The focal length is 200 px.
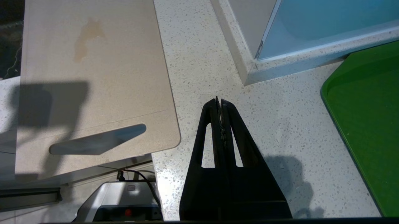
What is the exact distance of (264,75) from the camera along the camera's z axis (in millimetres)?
315

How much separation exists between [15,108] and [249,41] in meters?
0.41

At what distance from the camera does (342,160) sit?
0.29 metres

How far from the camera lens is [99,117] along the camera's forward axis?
1.062 ft

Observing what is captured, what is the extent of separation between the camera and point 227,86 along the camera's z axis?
33.3 centimetres

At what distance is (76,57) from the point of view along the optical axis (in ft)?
1.19

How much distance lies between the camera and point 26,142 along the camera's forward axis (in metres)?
0.32

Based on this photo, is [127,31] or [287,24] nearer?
[287,24]

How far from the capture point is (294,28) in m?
0.25

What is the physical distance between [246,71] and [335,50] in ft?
0.47

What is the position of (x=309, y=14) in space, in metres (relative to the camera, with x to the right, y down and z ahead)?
(0.130, -0.115, 0.229)

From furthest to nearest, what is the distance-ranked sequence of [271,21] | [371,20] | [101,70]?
[101,70], [371,20], [271,21]

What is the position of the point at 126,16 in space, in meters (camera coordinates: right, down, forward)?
(-0.144, -0.191, 0.390)

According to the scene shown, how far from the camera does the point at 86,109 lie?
0.33 meters

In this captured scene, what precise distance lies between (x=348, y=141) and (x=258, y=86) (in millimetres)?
156

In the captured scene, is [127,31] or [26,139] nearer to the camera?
[26,139]

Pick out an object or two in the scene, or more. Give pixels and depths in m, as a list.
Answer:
- green board (368, 124): 0.303 m

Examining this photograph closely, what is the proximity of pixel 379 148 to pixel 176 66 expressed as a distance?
34.5cm
